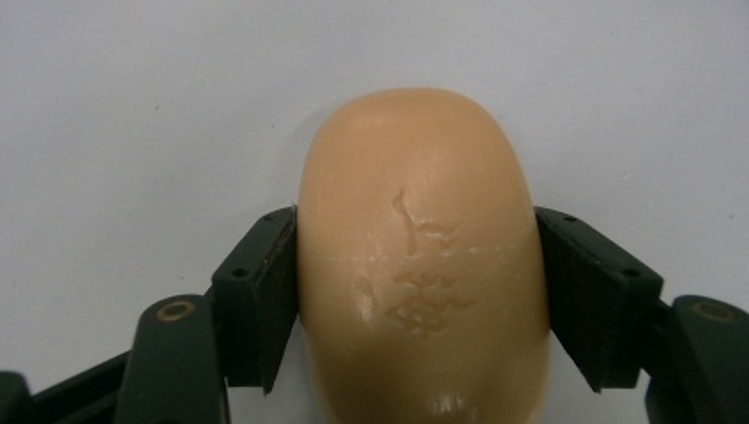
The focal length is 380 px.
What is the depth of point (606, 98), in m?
0.118
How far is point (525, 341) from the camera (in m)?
0.077
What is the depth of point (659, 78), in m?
0.119
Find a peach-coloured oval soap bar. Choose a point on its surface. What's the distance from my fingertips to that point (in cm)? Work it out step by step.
Where the fingertips would meet: pixel (407, 237), depth ≈ 11.4 cm
Peach-coloured oval soap bar: pixel (423, 287), depth ≈ 7.3 cm
Forward = object depth − fingertip depth = 7.3 − 11.4 = -4.1 cm
Right of the fingertips ≈ 0.0 cm
Down from the fingertips ≈ 0.7 cm
Total distance = √(forward² + right² + down²) = √((-4.1)² + 0.0² + 0.7²) = 4.2 cm
